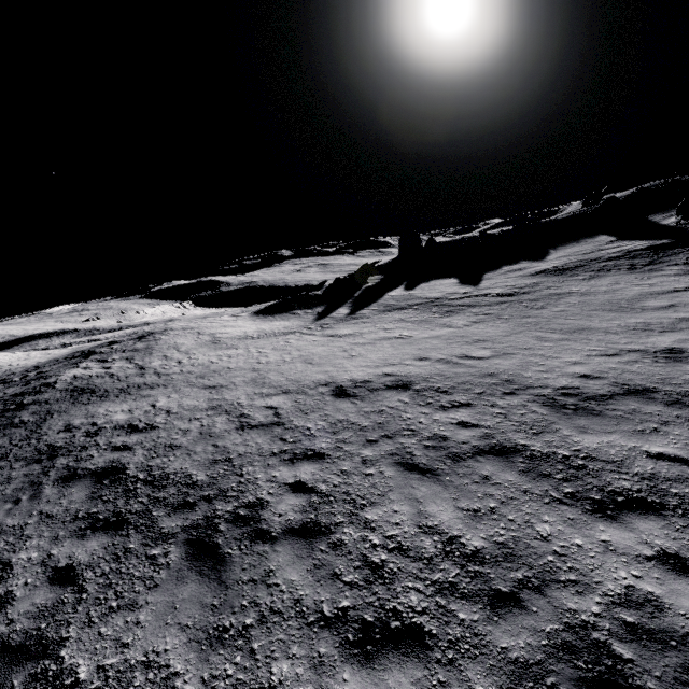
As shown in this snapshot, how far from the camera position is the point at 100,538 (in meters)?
6.46

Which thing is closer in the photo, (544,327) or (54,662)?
(54,662)

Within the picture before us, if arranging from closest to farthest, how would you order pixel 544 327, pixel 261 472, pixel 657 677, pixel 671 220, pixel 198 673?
pixel 657 677 < pixel 198 673 < pixel 261 472 < pixel 544 327 < pixel 671 220

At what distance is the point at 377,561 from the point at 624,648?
294 cm

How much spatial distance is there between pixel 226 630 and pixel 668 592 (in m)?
5.57

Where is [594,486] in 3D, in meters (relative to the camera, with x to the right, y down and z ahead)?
(4.27, 2.41, 5.87)

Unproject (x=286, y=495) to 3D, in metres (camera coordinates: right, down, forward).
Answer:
(-1.14, 3.00, 6.82)

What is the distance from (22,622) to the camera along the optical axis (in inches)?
202

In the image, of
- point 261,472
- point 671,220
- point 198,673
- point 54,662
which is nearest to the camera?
point 198,673

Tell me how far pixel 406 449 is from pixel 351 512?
2.08 metres

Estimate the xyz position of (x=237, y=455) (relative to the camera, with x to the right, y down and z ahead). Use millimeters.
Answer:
(-2611, 2716, 8398)

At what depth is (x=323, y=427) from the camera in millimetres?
9133

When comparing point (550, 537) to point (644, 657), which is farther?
point (550, 537)

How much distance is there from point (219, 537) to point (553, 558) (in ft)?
17.4

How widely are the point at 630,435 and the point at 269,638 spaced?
24.3 feet

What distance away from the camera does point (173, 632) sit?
467 cm

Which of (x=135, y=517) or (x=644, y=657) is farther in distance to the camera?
(x=135, y=517)

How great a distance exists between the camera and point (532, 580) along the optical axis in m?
4.57

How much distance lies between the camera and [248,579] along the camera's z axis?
17.2 feet

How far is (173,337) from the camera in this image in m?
22.0

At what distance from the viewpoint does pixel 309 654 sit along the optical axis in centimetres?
420

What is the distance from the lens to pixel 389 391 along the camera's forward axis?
10672 mm

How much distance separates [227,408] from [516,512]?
8614 mm
